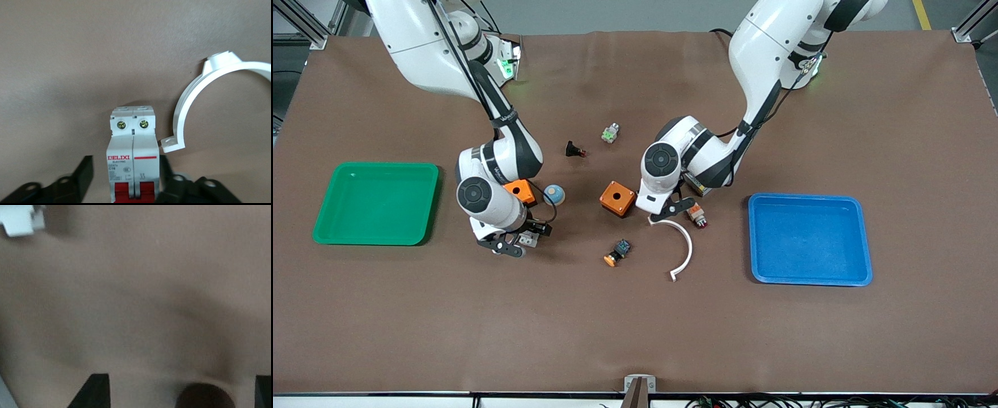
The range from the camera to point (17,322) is 0.192m.
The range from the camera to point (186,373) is 0.179m.
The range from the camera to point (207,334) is 0.167m.
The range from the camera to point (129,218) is 0.155m.
